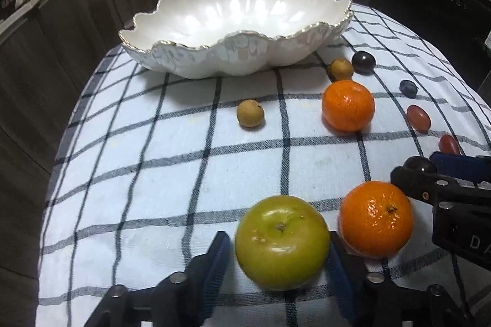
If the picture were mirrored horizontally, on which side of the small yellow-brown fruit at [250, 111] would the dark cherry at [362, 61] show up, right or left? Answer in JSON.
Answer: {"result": "left"}
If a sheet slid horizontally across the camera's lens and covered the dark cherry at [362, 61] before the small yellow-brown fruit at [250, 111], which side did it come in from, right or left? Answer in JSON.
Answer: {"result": "right"}
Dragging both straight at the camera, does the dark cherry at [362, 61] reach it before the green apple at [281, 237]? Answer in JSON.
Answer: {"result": "no"}
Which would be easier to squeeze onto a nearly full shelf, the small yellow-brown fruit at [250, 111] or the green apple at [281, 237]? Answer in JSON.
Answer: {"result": "the small yellow-brown fruit"}
